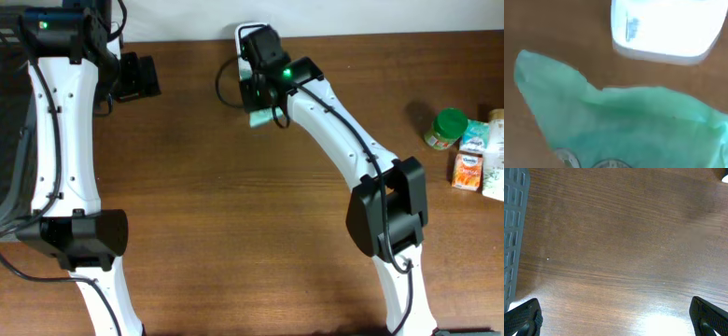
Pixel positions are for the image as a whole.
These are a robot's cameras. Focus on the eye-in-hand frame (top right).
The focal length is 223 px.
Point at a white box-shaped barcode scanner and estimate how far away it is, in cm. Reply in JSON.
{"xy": [670, 17], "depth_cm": 17.1}
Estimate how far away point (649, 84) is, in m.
0.23
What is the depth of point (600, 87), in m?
0.23
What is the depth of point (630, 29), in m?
0.19
